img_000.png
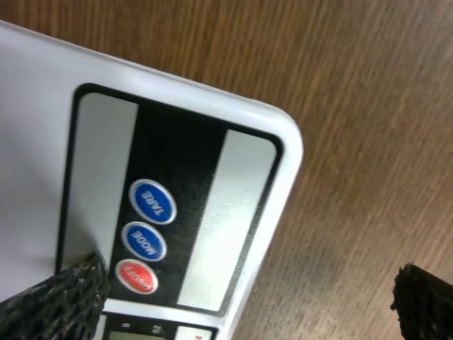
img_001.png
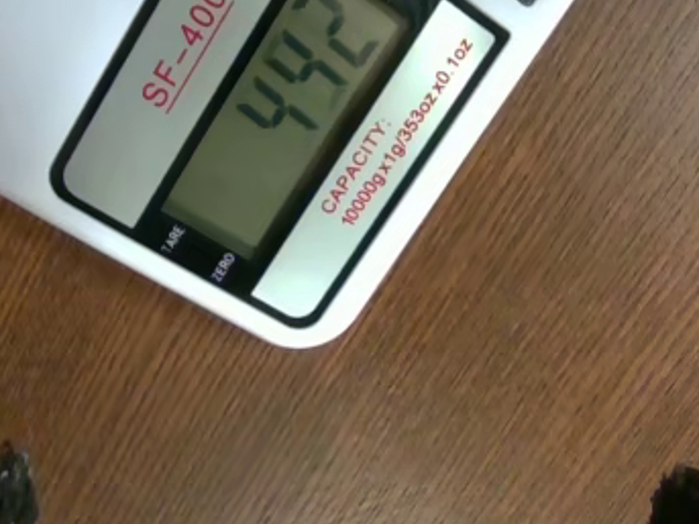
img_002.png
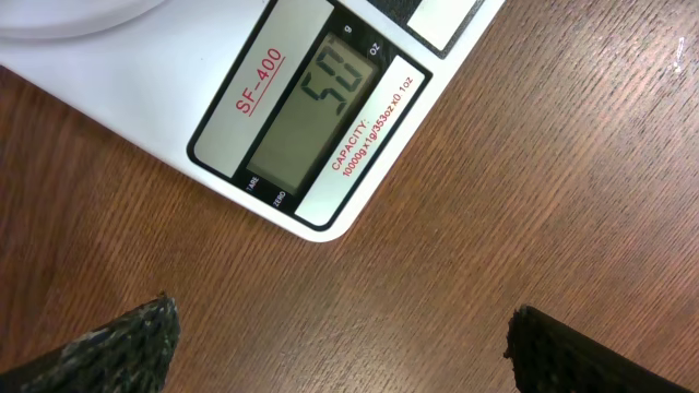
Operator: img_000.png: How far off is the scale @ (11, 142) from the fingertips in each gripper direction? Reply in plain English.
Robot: Approximately 6.3 centimeters left, 4.4 centimeters up and 0.3 centimeters forward.
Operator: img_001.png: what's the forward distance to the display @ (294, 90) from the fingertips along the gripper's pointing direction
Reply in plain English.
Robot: Looks like 4.8 centimeters.
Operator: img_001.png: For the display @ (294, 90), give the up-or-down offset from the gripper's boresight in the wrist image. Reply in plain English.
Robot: Offset is 4.8 centimeters up.
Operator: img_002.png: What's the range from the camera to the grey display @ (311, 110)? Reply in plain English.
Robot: Its depth is about 11.8 centimeters.
